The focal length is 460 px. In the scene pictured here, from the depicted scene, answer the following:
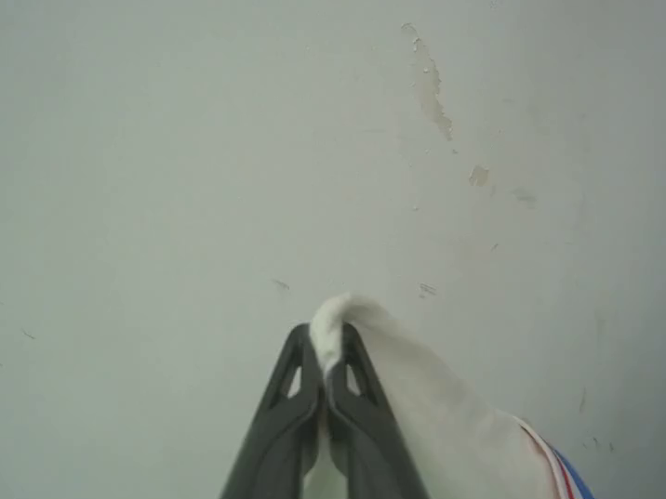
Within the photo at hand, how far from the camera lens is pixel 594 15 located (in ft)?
1.29

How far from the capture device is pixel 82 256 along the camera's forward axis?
362 millimetres

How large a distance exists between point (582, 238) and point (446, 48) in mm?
204

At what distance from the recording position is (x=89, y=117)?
35.4 centimetres

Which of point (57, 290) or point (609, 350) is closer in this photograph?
point (57, 290)

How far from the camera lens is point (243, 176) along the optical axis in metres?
0.37

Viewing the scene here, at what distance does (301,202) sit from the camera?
1.251ft

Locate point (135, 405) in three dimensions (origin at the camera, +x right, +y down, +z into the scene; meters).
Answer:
(-0.163, 0.129, 0.374)

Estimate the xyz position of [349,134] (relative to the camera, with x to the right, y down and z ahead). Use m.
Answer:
(0.012, -0.093, 0.378)

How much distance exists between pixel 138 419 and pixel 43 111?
0.25 metres

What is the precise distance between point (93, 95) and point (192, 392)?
246 mm

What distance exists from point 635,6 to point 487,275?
10.56 inches

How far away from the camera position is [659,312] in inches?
16.50

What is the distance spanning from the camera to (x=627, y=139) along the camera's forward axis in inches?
15.98

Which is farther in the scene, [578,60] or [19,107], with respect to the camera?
[578,60]

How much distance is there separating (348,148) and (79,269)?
234mm

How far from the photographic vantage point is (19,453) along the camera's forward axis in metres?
0.37

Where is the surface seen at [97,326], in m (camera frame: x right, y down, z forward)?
(-0.190, 0.062, 0.367)

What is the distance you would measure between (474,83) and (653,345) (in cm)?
29.6

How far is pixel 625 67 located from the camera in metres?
0.40
